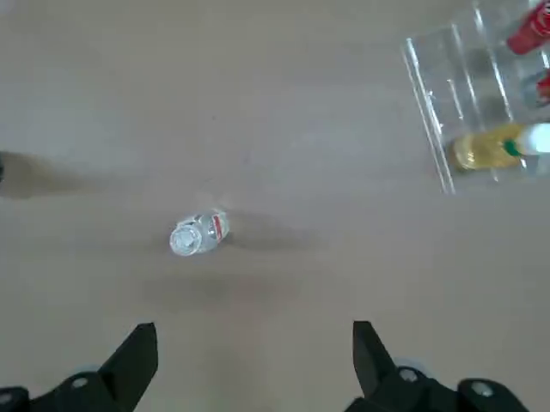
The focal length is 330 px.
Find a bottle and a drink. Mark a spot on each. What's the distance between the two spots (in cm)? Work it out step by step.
Bottle: pixel (499, 148), depth ≈ 50.8 cm
Drink: pixel (534, 32), depth ≈ 51.1 cm
Gap in the image plane ≈ 18.7 cm
Depth gap = 51.1 − 50.8 = 0.3 cm
Distance = √(gap in the image plane² + depth gap²) = √(18.7² + 0.3²) = 18.7 cm
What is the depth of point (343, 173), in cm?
62.6
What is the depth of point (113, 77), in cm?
63.6
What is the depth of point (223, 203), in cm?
64.2
